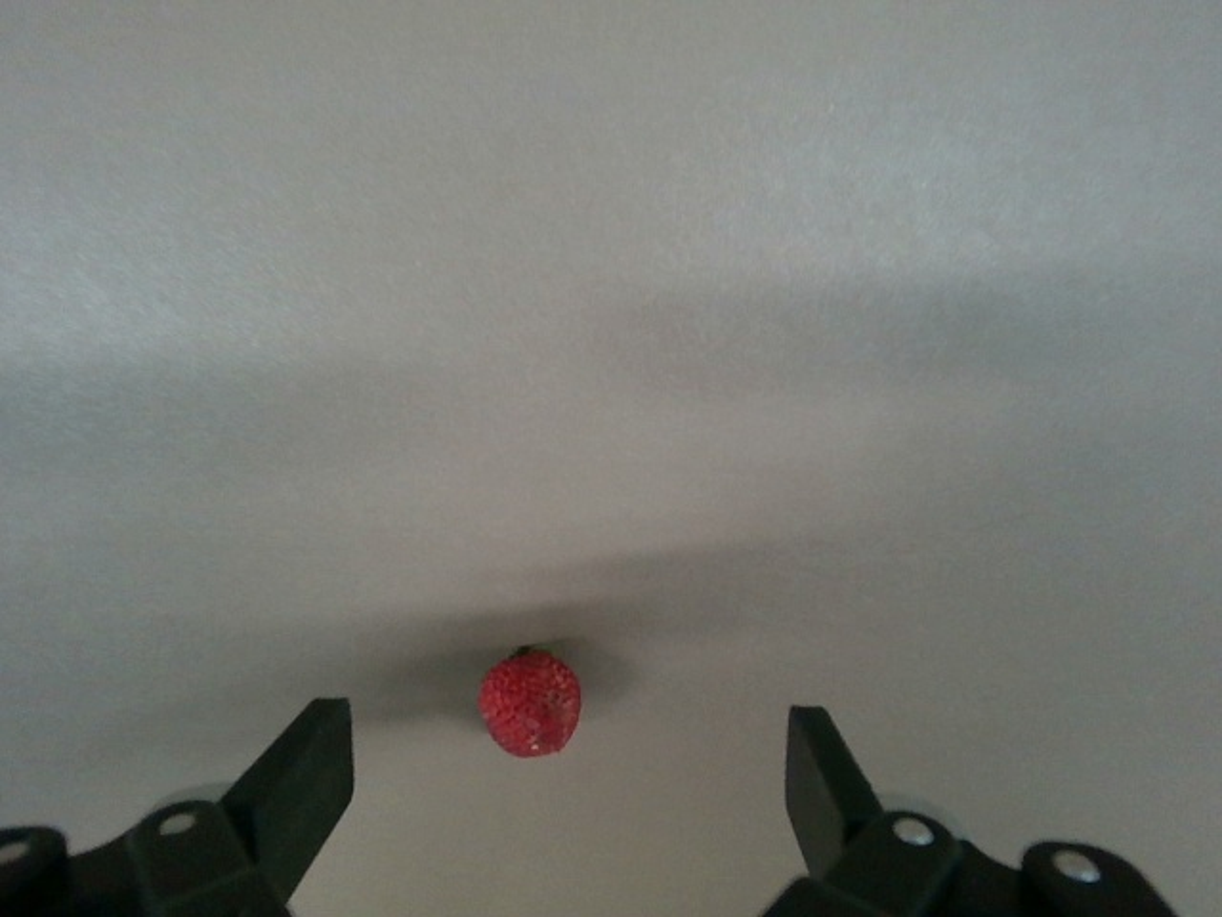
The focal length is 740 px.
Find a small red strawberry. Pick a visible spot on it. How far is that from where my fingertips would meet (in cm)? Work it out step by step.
Where the fingertips would meet: at (570, 746), depth ≈ 16.4 cm
Small red strawberry: at (527, 692), depth ≈ 21.1 cm
Ahead = object depth - fingertip depth = 21.1 - 16.4 = 4.7 cm
Right of the fingertips ≈ -1.5 cm
Down from the fingertips ≈ 0.2 cm
Distance = √(ahead² + right² + down²) = √(4.7² + (-1.5)² + 0.2²) = 4.9 cm
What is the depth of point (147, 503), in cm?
21.2
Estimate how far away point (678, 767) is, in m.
0.25
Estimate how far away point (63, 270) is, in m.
0.20
